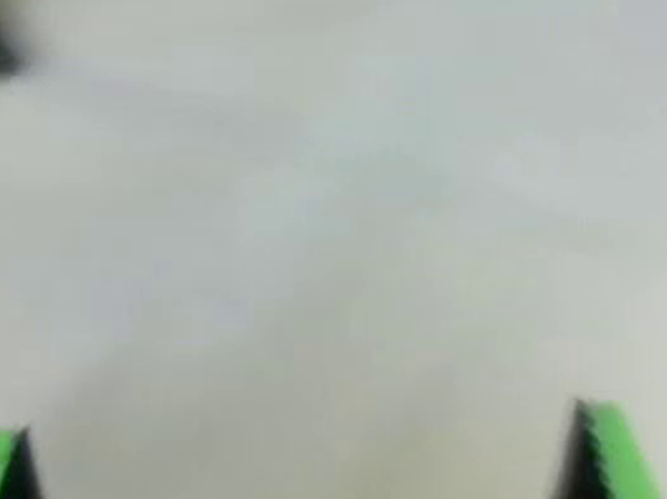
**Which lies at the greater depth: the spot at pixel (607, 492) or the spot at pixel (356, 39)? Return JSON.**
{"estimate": "spot at pixel (356, 39)"}

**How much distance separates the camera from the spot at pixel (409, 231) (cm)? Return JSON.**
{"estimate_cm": 24.4}

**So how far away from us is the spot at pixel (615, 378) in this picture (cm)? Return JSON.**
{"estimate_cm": 24.7}

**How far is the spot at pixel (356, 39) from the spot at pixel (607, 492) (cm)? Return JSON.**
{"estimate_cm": 15.3}

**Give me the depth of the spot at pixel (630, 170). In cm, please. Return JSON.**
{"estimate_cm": 24.3}

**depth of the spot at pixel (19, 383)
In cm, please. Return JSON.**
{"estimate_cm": 24.5}

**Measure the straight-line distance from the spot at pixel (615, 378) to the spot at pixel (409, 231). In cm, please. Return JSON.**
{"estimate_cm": 7.1}

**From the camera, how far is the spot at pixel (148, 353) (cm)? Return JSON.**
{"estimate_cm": 24.5}

